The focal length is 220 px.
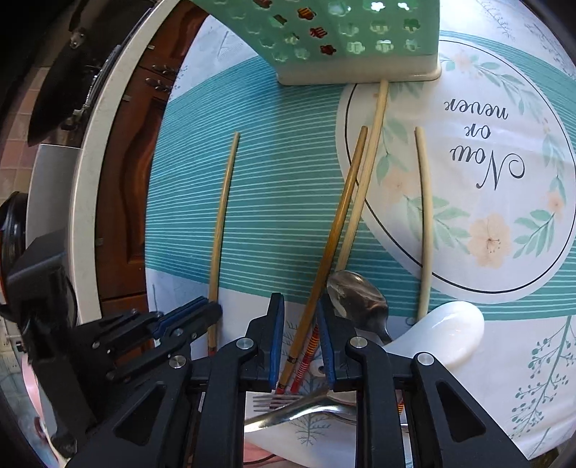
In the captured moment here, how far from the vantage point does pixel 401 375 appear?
6.3cm

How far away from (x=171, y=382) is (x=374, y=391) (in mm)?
66

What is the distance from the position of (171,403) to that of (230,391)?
0.02 m

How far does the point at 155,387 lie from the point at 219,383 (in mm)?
25

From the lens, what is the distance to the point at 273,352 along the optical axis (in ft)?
0.26

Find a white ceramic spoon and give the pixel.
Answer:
(443,331)

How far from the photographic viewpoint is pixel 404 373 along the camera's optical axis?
0.06 metres

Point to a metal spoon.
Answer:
(356, 299)

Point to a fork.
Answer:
(281, 403)

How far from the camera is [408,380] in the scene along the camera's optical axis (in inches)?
2.46

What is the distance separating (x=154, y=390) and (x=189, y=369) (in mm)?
16

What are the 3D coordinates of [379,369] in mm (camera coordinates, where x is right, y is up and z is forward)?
(28, -42, 63)

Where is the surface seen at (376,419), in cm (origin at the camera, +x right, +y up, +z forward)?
(2.2, -4.7, 4.3)

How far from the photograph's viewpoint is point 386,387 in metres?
0.06

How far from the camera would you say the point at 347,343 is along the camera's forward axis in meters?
0.08

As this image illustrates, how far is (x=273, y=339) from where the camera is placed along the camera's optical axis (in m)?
0.09

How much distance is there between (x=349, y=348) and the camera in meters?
0.08
